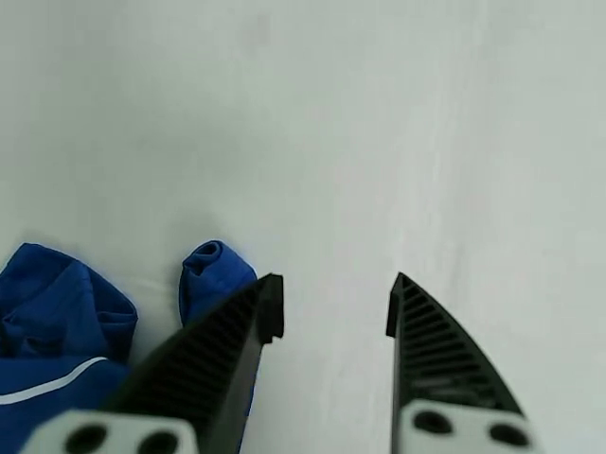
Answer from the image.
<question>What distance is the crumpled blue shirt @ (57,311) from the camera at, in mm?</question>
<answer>230</answer>
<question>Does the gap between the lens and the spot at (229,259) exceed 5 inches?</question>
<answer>yes</answer>
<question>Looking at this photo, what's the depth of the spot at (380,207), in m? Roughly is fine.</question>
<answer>0.22</answer>
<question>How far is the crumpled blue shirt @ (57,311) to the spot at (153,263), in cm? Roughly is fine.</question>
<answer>5</answer>
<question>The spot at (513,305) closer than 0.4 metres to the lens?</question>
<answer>yes</answer>
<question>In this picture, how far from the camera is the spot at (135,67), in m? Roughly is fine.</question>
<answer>0.24</answer>
